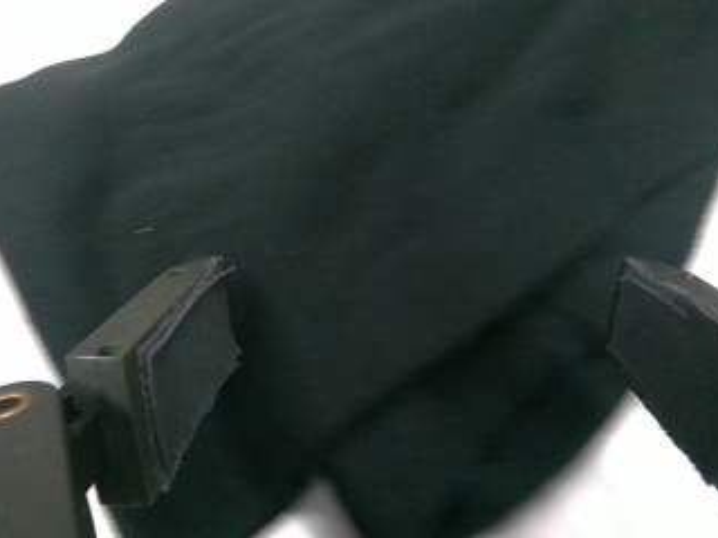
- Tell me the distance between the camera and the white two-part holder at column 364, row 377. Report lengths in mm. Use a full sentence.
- I can't spot any white two-part holder.
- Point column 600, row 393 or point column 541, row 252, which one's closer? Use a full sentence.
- In this photo, of point column 541, row 252 and point column 600, row 393, the one closer to the camera is point column 600, row 393.
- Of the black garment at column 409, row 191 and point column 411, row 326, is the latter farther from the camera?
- Nope.
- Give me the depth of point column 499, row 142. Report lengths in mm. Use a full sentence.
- From the lens, point column 499, row 142 is about 161 mm away.
